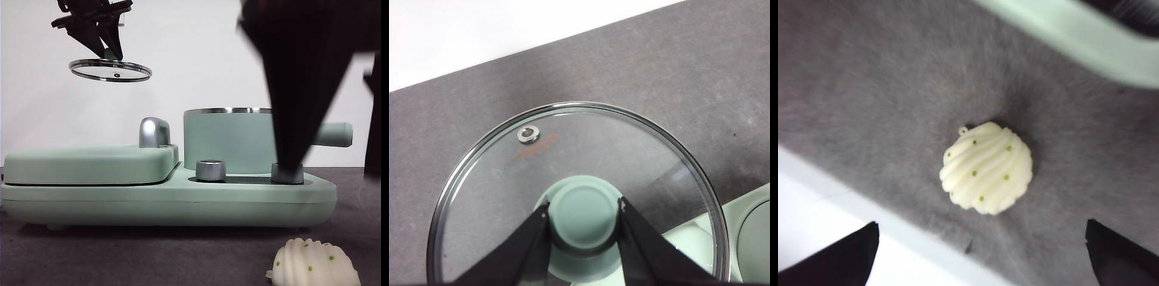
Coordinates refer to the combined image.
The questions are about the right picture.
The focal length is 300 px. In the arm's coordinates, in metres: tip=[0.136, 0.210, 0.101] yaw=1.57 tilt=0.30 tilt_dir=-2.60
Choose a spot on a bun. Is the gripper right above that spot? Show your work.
Bun: at (987, 166)
Going straight down, the gripper lands at: (997, 199)
Offset right in the image ≈ -0.006 m
Offset up in the image ≈ 0.019 m
Image right, in the arm's axes = (cos(yaw), sin(yaw)) = (cos(1.57), sin(1.57)) = (0.001, 1.000)
Image up, in the arm's axes = (-sin(yaw), cos(yaw)) = (-1.000, 0.001)
Move = offset right * image right + offset up * image up = -0.006 * (0.001, 1.000) + 0.019 * (-1.000, 0.001) = (-0.019, -0.006) m
Target = tip + move = (0.136, 0.210) + (-0.019, -0.006) = (0.117, 0.204) m
Length of the move = sqrt((-0.019)^2 + (-0.006)^2) = 0.01992 m
Lined up (within 0.02 m)? 0.01992 < 0.02, so yes
